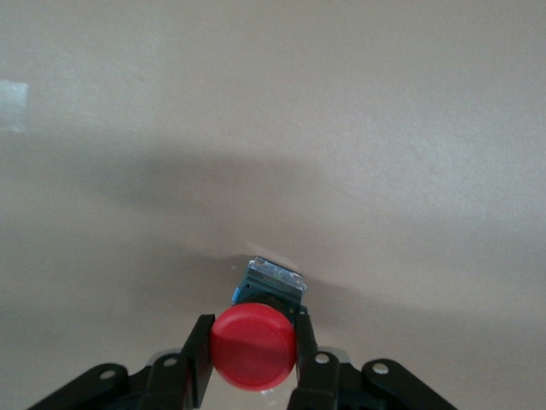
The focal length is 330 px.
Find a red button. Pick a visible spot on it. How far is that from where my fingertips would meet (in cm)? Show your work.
Where the fingertips would meet: at (254, 333), depth ≈ 16.4 cm
Red button: at (252, 337), depth ≈ 14.9 cm
Ahead = object depth − fingertip depth = 14.9 − 16.4 = -1.5 cm
Right of the fingertips ≈ 0.0 cm
Down from the fingertips ≈ -0.4 cm
Straight-line distance = √(ahead² + right² + down²) = √((-1.5)² + 0.0² + (-0.4)²) = 1.6 cm
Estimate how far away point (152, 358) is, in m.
0.23
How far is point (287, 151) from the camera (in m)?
0.20
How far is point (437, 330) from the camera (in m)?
0.22
